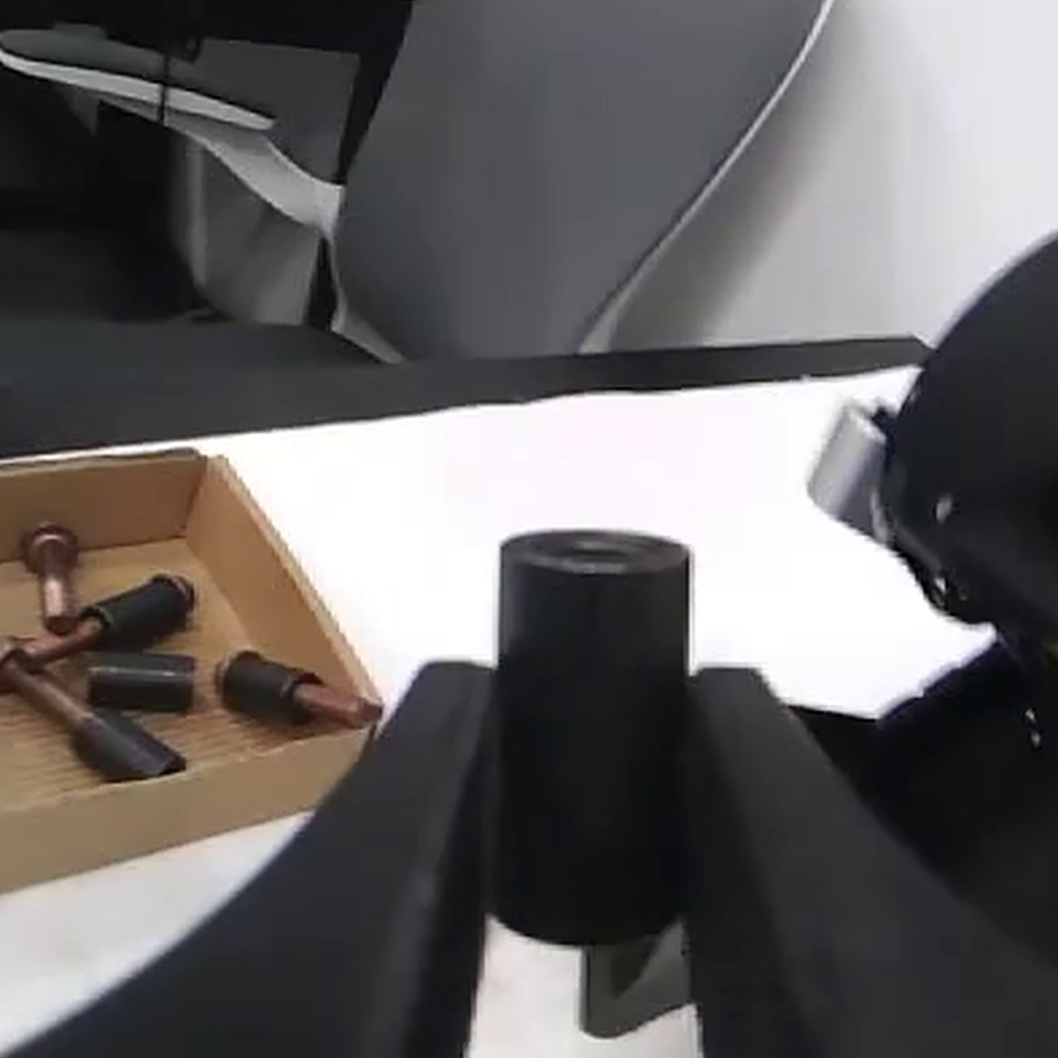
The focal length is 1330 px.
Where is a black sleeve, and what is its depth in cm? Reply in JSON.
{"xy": [593, 623], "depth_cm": 10.8}
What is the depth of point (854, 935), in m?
0.07
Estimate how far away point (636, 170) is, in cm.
101.3
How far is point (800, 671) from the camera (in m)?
0.58
